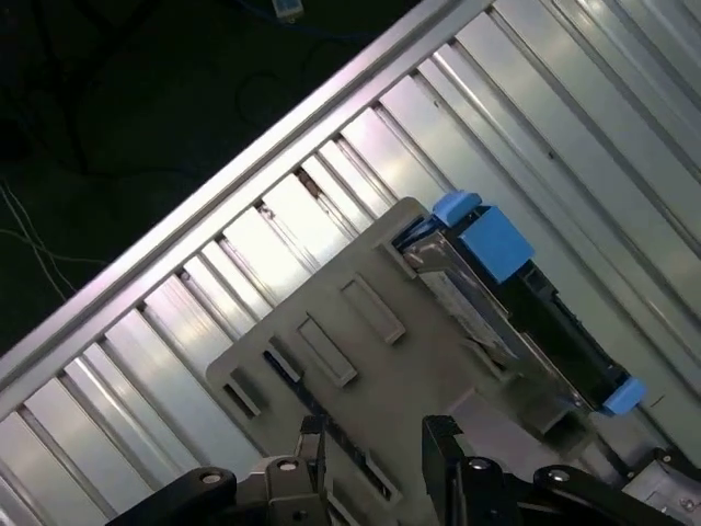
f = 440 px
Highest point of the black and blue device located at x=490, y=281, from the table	16 cm
